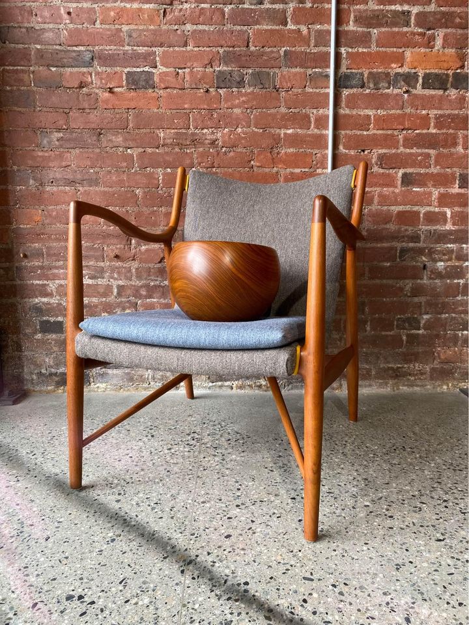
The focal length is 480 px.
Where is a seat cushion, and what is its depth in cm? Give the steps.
Location: (195, 331)
Edges: (80, 325), (303, 334)
Size in pixels = √((303 − 80)² + (334 − 325)²) = 223 px
Real size ≈ 46.9 cm
Depth = focal length × real size ÷ size in pixels = 480 × 46.9 ÷ 223 = 101.0 cm
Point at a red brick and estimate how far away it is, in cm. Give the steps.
Location: (129, 15)
Edges: (98, 14), (160, 17)
Size in pixels = √((160 − 98)² + (17 − 14)²) = 62 px
Real size ≈ 22.8 cm
Depth = focal length × real size ÷ size in pixels = 480 × 22.8 ÷ 62 = 176.5 cm
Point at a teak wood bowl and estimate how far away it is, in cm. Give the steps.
Location: (223, 280)
Edges: (168, 275), (279, 282)
Size in pixels = √((279 − 168)² + (282 − 275)²) = 111 px
Real size ≈ 25.9 cm
Depth = focal length × real size ÷ size in pixels = 480 × 25.9 ÷ 111 = 112.0 cm
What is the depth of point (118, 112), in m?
1.808
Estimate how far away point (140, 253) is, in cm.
187.7
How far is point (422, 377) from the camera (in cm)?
193.7
